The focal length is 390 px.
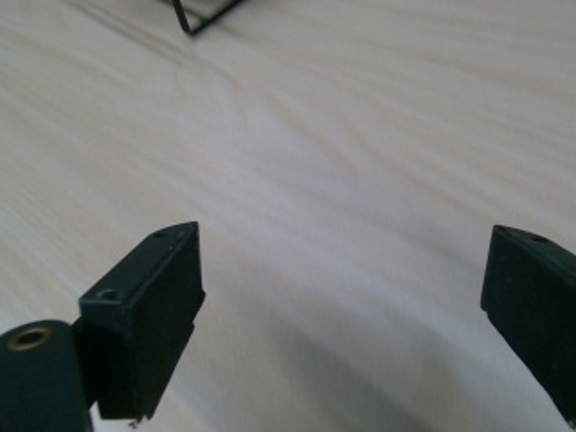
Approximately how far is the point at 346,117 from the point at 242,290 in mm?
91

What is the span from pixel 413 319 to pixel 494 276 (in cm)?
4.3

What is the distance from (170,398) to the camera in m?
0.124

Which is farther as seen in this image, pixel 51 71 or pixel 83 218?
pixel 51 71

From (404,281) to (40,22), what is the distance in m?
0.261

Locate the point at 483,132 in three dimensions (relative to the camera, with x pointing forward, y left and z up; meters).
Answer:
(0.164, -0.084, 0.036)

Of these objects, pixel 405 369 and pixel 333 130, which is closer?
pixel 405 369

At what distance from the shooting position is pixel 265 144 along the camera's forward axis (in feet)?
0.569

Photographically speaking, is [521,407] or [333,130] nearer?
[521,407]

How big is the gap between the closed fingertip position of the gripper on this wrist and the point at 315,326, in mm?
34

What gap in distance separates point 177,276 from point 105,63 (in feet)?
0.587

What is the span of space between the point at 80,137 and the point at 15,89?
0.061m

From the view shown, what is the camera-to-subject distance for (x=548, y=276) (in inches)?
2.92

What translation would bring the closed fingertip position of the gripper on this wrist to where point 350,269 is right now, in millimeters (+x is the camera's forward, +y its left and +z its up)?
(28, -9, -11)

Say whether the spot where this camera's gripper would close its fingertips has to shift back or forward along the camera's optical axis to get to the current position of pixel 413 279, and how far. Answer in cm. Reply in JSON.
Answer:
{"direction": "forward", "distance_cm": 2.3}

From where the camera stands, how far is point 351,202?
0.504 ft

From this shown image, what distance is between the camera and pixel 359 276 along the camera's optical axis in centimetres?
13.8

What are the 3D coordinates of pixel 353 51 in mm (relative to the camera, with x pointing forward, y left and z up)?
(199, -34, 85)

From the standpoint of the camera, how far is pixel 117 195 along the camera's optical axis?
168 millimetres

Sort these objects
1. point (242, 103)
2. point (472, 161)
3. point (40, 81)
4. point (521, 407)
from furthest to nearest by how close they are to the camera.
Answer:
point (40, 81), point (242, 103), point (472, 161), point (521, 407)

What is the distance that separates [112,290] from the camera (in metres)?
0.068

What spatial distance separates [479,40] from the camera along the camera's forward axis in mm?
194

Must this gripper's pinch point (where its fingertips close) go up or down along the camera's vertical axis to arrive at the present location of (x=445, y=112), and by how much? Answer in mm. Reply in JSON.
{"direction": "up", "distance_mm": 55}

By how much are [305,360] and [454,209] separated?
0.079 metres

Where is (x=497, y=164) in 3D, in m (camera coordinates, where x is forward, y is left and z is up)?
(0.155, -0.085, 0.021)

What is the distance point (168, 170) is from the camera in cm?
17.2

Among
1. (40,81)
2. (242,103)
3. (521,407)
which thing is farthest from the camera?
(40,81)
